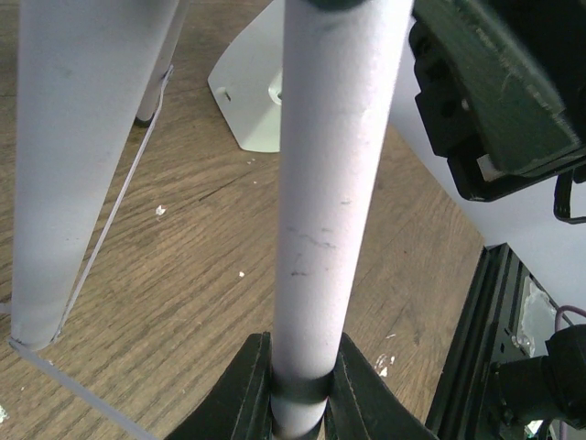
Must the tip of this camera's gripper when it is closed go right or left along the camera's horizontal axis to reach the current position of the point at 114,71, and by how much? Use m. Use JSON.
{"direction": "left", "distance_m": 0.029}

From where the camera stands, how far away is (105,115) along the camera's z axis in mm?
62

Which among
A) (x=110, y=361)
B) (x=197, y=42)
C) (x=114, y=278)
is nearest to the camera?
(x=110, y=361)

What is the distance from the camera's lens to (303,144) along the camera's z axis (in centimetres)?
4.2

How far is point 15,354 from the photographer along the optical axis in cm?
19.9

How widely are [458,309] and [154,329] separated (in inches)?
15.27

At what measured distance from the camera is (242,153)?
1.243 feet

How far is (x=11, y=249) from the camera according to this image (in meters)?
0.22

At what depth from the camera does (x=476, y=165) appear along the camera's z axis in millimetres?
131

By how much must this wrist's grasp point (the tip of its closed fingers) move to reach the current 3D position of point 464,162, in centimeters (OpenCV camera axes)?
(6.2, -5.7, 3.7)

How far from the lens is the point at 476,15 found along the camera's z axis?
2.74 inches

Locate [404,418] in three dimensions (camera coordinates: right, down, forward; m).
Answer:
(0.016, 0.030, 0.054)

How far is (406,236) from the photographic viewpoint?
1.583 ft

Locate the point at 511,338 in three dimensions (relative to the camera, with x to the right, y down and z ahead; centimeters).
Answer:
(30.0, 16.1, 49.6)

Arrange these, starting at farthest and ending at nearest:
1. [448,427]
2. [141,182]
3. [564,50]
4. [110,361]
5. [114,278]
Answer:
[448,427]
[141,182]
[114,278]
[110,361]
[564,50]

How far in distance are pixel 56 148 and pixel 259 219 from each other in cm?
28.4

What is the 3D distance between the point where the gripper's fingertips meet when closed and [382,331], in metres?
0.30

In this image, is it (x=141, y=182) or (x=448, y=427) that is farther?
(x=448, y=427)

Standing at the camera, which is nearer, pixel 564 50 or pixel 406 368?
pixel 564 50

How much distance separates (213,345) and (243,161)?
18.9 cm

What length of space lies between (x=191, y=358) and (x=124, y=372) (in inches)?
1.72

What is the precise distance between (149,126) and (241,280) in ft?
0.52

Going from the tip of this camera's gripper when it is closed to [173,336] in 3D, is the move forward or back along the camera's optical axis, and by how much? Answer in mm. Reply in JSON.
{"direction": "forward", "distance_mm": 156}

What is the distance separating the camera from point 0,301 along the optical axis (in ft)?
0.68

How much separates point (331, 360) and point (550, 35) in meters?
0.10

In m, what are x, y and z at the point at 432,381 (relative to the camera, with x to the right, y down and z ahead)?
(0.145, 0.169, 0.379)
